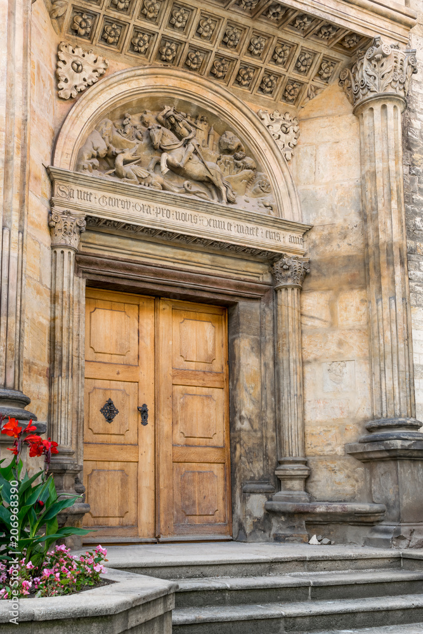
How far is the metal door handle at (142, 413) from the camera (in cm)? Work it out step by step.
Endpoints: (141, 404), (147, 425)
Physical span ≈ 21.7 cm
Span in pixels = √((147 − 141)² + (425 − 404)²) = 22 px
Focal length ≈ 720 px
Depth = focal length × physical span ÷ span in pixels = 720 × 21.7 ÷ 22 = 710.2 cm
